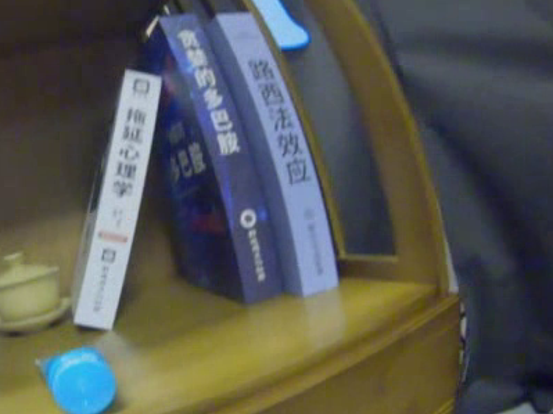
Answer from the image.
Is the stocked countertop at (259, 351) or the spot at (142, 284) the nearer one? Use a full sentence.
Out of the stocked countertop at (259, 351) and the spot at (142, 284), closest to the camera is the stocked countertop at (259, 351).
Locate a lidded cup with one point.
(24, 291)
